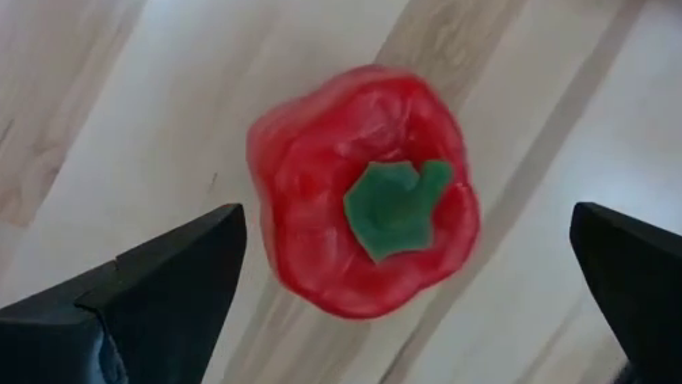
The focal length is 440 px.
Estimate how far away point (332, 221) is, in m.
0.12
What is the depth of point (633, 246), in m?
0.09
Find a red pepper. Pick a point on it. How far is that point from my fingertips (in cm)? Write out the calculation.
Where the fingertips would meet: at (409, 226), depth ≈ 11.0 cm
Red pepper: at (365, 189), depth ≈ 12.3 cm
Forward = object depth - fingertip depth = 12.3 - 11.0 = 1.3 cm
Right of the fingertips ≈ -1.1 cm
Down from the fingertips ≈ -0.8 cm
Straight-line distance = √(forward² + right² + down²) = √(1.3² + (-1.1)² + (-0.8)²) = 1.9 cm
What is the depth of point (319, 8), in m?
0.18
